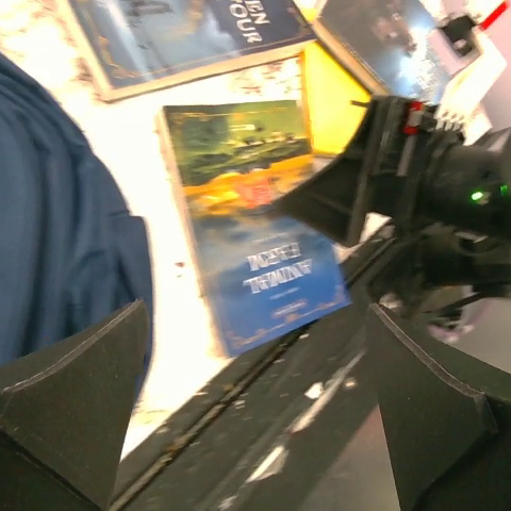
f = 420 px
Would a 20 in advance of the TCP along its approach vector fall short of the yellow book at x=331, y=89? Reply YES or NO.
NO.

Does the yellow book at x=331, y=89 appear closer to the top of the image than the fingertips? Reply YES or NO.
YES.

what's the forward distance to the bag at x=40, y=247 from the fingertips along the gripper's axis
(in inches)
Estimated 3.2 in.

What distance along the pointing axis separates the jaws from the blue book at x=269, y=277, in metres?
0.147 m in the pointing direction.

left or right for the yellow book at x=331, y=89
Hmm, right.

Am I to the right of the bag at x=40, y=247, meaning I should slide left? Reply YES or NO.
YES.

